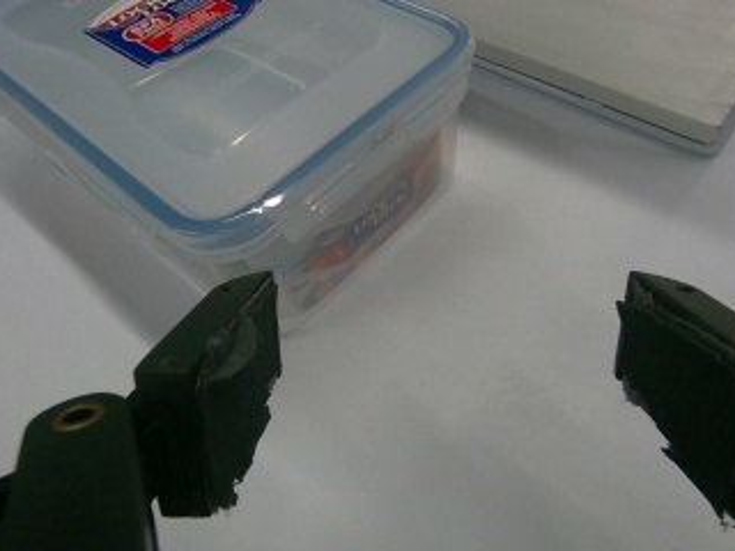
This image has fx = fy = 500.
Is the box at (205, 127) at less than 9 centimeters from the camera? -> No
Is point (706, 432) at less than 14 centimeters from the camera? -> Yes
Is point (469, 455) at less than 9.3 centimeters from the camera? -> No
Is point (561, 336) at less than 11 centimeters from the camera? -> No
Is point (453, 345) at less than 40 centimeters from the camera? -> Yes
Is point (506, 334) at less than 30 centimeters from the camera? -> Yes
